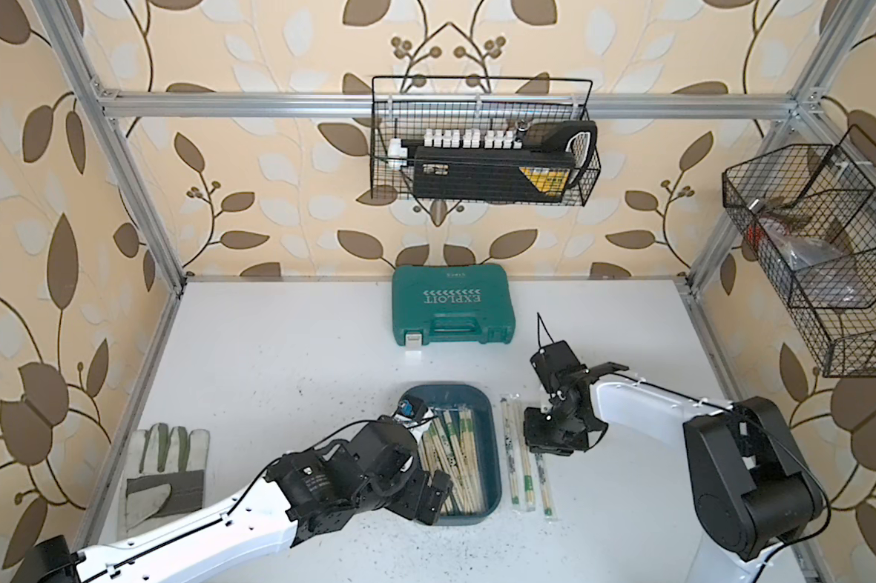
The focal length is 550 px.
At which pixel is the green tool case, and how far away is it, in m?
(432, 303), 1.117 m
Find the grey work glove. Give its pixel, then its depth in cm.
(165, 477), 93.4 cm
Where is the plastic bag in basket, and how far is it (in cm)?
(822, 272), 71.2 cm
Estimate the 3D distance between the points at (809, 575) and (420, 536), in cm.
60.5
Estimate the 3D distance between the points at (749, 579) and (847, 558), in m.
0.46
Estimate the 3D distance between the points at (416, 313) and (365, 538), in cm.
45.2
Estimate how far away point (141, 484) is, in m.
0.92
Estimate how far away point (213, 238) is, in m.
1.18
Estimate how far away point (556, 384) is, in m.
0.79
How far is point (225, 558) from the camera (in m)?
0.49
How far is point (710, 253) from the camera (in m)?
1.18
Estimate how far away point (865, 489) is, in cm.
82.5
